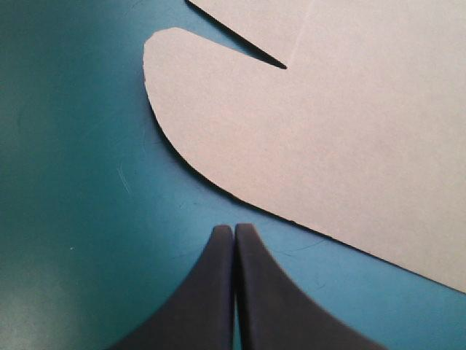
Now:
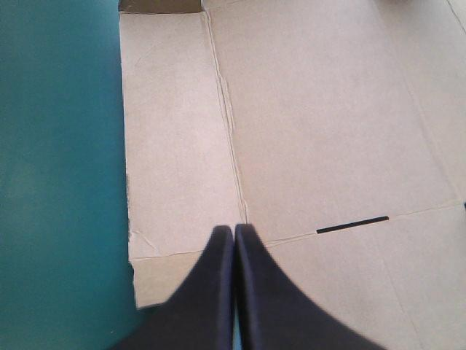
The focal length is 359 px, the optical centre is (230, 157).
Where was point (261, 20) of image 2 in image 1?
out of view
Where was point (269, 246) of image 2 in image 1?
[283, 155]
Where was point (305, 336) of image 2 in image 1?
on the gripper
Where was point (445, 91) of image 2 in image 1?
out of view
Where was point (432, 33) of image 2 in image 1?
out of view
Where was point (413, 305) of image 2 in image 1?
[456, 235]
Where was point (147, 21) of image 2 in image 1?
out of view
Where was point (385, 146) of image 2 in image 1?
[439, 41]
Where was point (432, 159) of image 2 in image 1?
out of view
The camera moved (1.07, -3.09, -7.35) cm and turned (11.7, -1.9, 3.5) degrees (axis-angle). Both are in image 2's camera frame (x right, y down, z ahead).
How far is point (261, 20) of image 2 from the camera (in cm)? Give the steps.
Match in image 1: out of view, so can't triangulate
Depth ~ 44.1 cm
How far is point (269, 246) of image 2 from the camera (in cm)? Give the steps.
Match in image 1: (283, 155)
Lens distortion: small
With the camera's turn undone = (283, 155) rotated by (-11.7, 1.9, -3.5) degrees = (298, 226)
Parallax in x = 298 - 269 = 29 px
Pixels from centre = 298 - 230 = 68 px
Depth = (focal length * move right - pixels from centre * move ahead) / parallax = (359 * 1.07 - 68 * (-7.35)) / 29 = (384.13 - (-499.8)) / 29 = 883.93 / 29 = 30.5 cm
